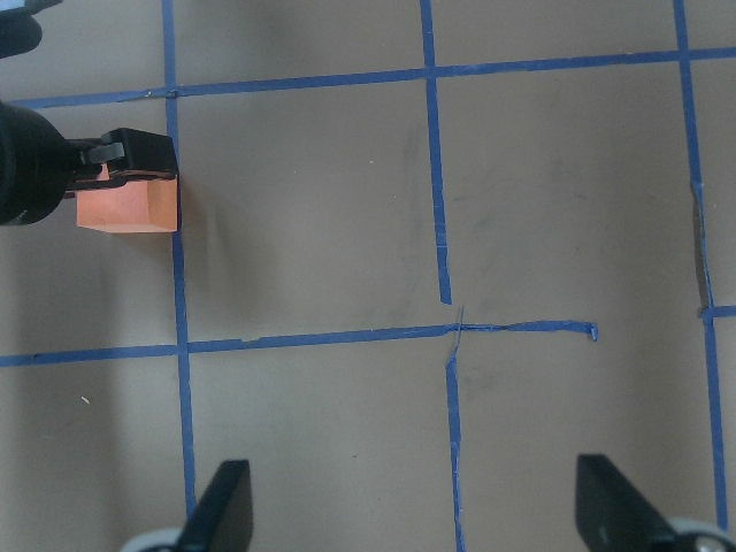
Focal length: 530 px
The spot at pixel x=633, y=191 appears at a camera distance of 19.2 inches.
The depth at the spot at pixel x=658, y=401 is 19.0 inches.
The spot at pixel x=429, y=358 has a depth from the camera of 19.2 inches.
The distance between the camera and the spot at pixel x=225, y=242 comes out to 19.4 inches.
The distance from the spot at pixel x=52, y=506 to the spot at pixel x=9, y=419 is 3.5 inches.
